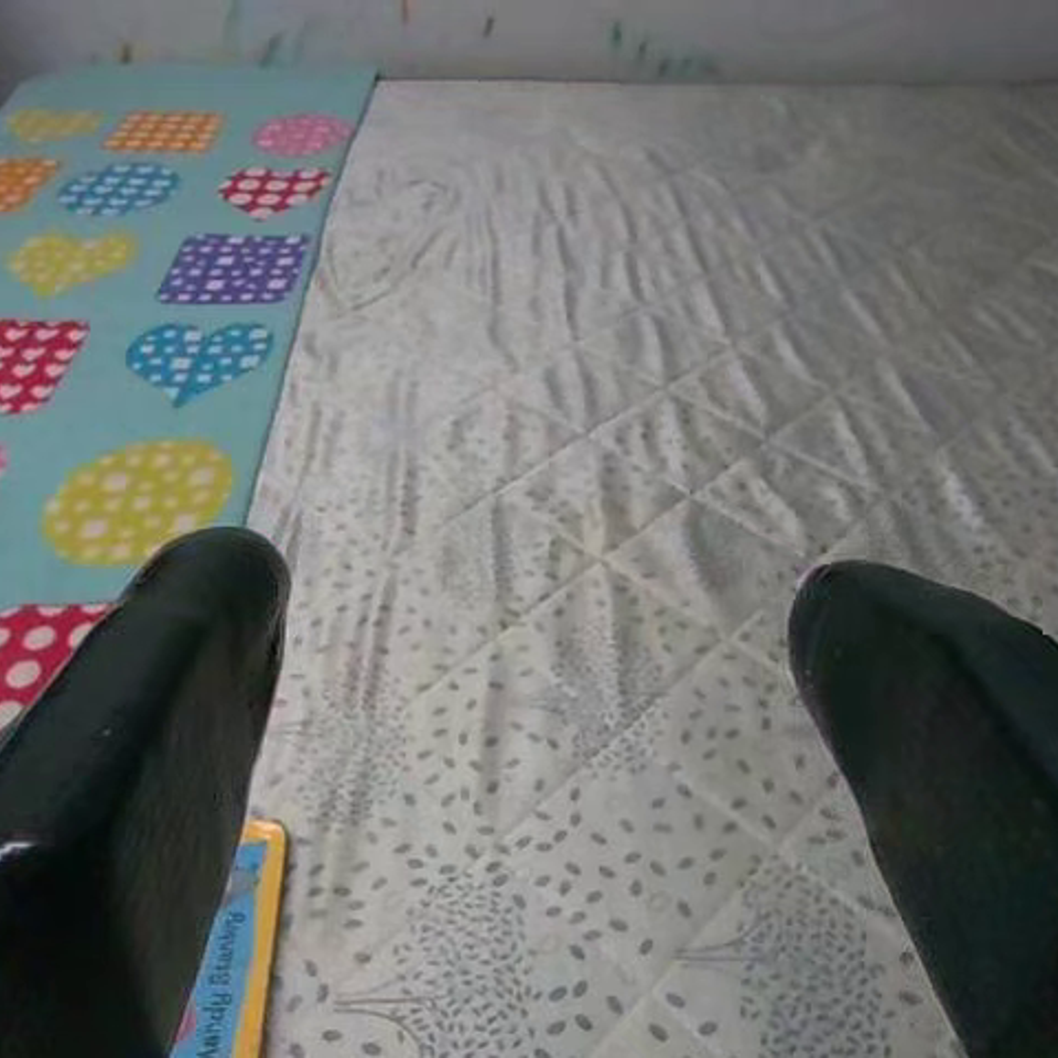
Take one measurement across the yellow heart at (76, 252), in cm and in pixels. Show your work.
Physical span ≈ 11.8 cm
Endpoints: (15, 276), (124, 234)
Apparent span = √((124 − 15)² + (276 − 234)²) = 117 px
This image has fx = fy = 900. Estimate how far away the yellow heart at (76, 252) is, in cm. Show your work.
Distance from the camera = focal length × physical span ÷ apparent span = 900 × 11.8 ÷ 117 = 90.8 cm
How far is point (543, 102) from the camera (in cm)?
126.0
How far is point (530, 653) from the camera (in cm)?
54.6
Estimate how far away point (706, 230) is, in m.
0.96
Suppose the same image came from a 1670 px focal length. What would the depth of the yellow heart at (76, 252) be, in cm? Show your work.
Distance from the camera = focal length × physical span ÷ apparent span = 1670 × 11.8 ÷ 117 = 168.4 cm
